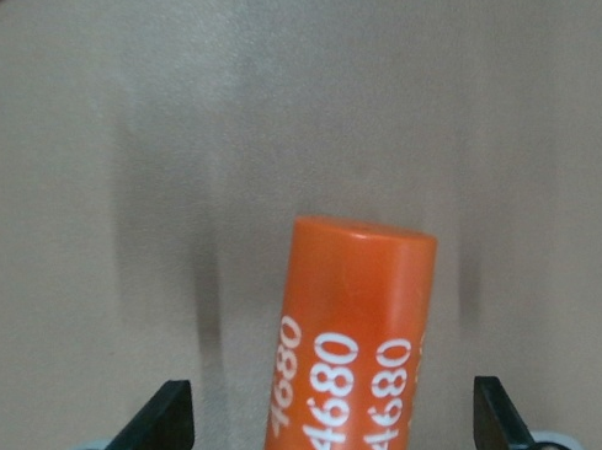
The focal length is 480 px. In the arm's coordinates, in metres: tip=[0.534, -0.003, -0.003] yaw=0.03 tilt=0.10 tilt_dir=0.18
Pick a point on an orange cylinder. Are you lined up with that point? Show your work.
Orange cylinder: pixel (350, 363)
Spot straight below the gripper: (335, 389)
Offset right in the picture ≈ 0.003 m
Offset up in the picture ≈ 0.022 m
Picture right, in the arm's axes = (cos(yaw), sin(yaw)) = (cos(0.03), sin(0.03)) = (1.000, 0.030)
Picture up, in the arm's axes = (-sin(yaw), cos(yaw)) = (-0.030, 1.000)
Move = offset right × picture right + offset up × picture up = 0.003 × (1.000, 0.030) + 0.022 × (-0.030, 1.000) = (0.002, 0.022) m
Goal = tip + move = (0.534, -0.003) + (0.002, 0.022) = (0.536, 0.019) m
Distance to move = √(0.002² + 0.022²) = 0.022 m
Lined up (within 0.02 m)? 0.022 ≥ 0.02, so no
